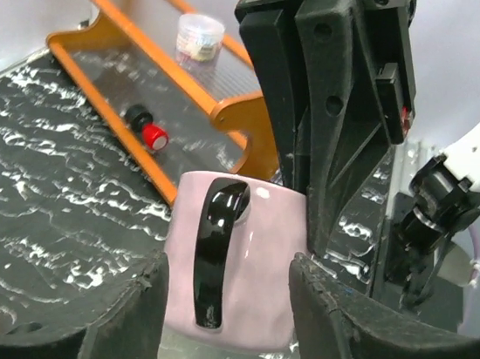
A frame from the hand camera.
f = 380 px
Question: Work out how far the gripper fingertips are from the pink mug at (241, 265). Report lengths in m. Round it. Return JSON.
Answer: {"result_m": 0.03}

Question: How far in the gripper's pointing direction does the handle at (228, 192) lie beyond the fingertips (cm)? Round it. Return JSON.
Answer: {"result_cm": 3}

